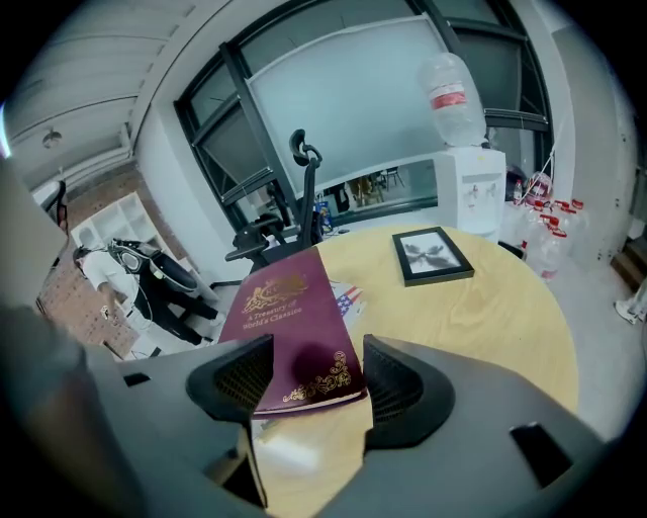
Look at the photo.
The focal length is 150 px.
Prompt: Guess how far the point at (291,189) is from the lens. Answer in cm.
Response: Roughly 133.0 centimeters.

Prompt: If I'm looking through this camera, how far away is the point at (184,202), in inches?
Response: I'd estimate 55.4 inches.

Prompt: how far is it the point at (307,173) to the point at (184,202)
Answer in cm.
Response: Best guess: 175.8 centimeters.

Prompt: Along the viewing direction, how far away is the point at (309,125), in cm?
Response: Maybe 101.5 centimeters.

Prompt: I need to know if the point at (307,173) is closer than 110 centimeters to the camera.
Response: yep

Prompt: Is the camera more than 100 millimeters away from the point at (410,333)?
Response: yep

